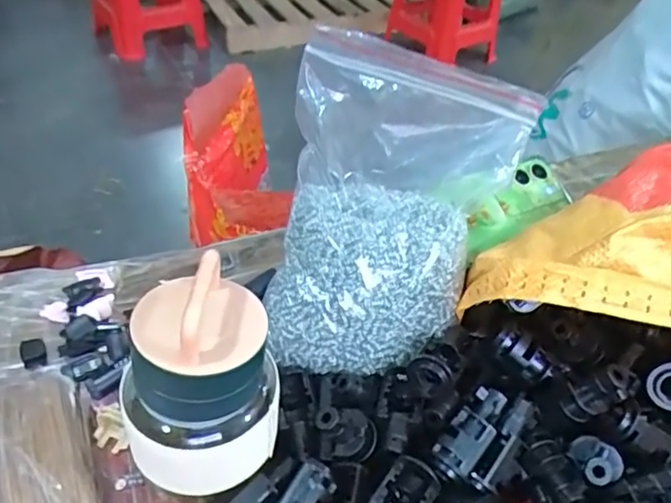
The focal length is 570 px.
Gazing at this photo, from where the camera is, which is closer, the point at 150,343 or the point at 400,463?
the point at 150,343

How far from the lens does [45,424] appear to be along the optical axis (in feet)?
1.036

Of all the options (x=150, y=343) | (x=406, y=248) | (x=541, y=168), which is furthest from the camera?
(x=541, y=168)

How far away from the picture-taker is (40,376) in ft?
1.100

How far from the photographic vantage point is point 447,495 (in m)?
0.288

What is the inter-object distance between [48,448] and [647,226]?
34.0 cm

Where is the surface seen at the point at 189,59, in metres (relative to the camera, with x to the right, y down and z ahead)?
(-0.565, -0.747, 2.199)

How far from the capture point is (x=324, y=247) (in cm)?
32.4

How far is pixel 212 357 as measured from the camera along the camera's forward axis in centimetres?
24.1

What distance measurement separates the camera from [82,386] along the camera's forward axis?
0.334m

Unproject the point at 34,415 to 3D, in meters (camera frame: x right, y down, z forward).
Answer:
(-0.169, 0.092, 0.318)

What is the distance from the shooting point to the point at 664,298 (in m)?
0.273

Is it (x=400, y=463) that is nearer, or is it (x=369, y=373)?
(x=400, y=463)

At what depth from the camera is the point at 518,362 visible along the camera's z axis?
32.0 centimetres

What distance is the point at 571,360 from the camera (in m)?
0.331

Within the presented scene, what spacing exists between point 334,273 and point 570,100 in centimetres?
79.1

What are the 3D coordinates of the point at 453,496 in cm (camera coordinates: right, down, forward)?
(6.0, 12.4, 28.6)

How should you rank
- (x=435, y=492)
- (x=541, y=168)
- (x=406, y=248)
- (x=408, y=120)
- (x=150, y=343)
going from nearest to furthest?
(x=150, y=343) → (x=435, y=492) → (x=406, y=248) → (x=408, y=120) → (x=541, y=168)

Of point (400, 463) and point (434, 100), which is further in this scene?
point (434, 100)

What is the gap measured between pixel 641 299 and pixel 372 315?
0.137m

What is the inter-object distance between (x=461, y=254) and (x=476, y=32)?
2.127m

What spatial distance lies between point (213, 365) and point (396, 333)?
0.126 metres

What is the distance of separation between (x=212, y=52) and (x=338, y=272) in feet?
6.678
